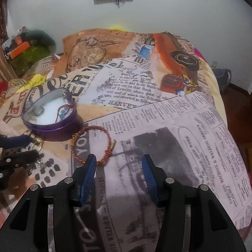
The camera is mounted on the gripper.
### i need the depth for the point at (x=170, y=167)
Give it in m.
0.127 m.

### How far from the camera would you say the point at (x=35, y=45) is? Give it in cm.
94.4 cm.

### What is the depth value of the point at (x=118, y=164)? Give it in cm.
13.6 cm.

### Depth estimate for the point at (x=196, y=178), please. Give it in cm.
11.3 cm.

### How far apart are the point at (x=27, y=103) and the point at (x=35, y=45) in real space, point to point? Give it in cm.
151.1 cm.

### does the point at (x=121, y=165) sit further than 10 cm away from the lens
Yes.

